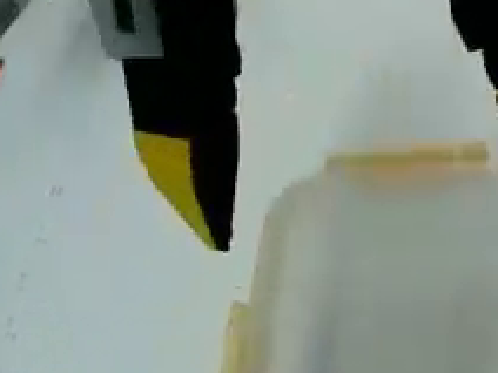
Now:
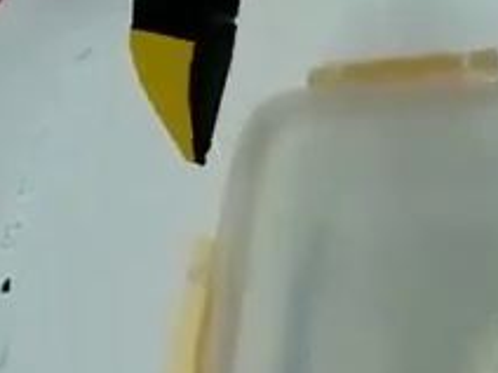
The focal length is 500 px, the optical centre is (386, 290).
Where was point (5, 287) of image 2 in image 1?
out of view
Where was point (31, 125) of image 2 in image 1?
[13, 258]
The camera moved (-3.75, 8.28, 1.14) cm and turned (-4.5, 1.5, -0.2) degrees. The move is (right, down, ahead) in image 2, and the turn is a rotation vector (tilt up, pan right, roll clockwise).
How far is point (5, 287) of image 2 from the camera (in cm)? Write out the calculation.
In image 1: out of view, so can't triangulate
Estimated depth ≈ 26.9 cm
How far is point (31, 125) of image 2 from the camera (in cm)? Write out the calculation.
In image 1: (13, 258)
Lens distortion: too large to triangulate
Estimated depth ≈ 32.6 cm
